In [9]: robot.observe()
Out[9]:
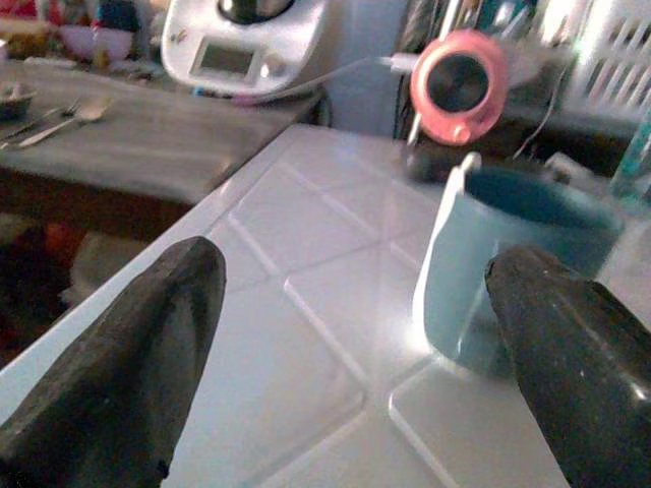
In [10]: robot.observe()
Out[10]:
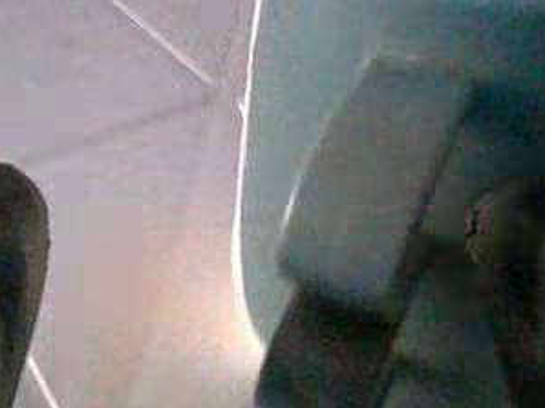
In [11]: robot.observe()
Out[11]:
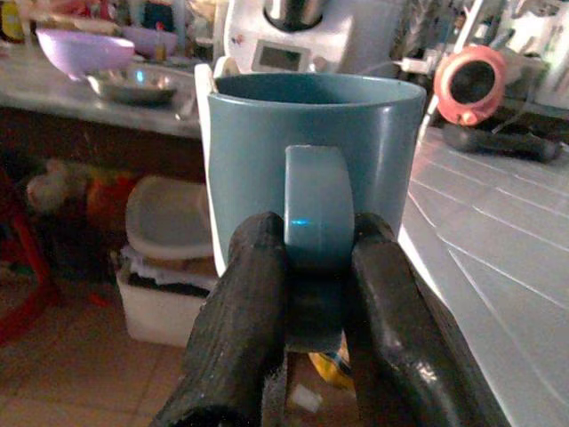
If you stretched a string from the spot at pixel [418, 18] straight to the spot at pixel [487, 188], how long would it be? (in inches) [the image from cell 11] 24.9
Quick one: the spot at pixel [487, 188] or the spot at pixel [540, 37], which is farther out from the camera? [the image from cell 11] spot at pixel [540, 37]
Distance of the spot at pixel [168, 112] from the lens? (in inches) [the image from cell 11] 19.1
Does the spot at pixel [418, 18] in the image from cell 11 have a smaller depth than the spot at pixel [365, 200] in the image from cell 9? no
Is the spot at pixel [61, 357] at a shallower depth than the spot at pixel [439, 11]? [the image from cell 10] no
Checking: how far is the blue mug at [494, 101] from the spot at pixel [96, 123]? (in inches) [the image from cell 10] 5.9
